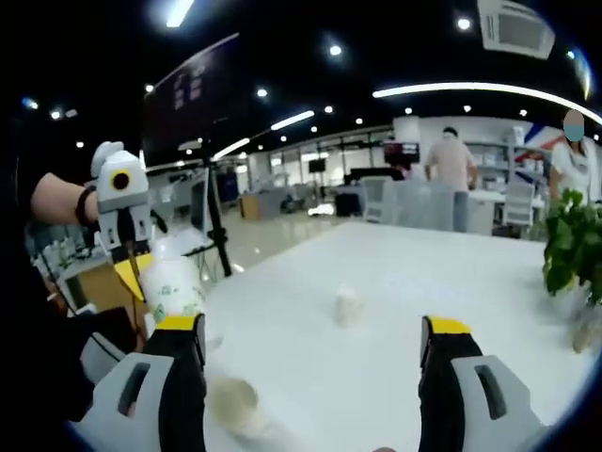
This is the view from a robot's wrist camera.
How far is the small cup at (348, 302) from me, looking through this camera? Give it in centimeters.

~37.5 cm

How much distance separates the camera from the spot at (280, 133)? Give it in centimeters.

~558.8 cm

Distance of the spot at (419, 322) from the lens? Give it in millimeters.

~360 mm

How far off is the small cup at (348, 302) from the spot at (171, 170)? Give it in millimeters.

~6694 mm

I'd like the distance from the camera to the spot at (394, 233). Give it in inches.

~38.5 in

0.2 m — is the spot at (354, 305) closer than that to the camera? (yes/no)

no

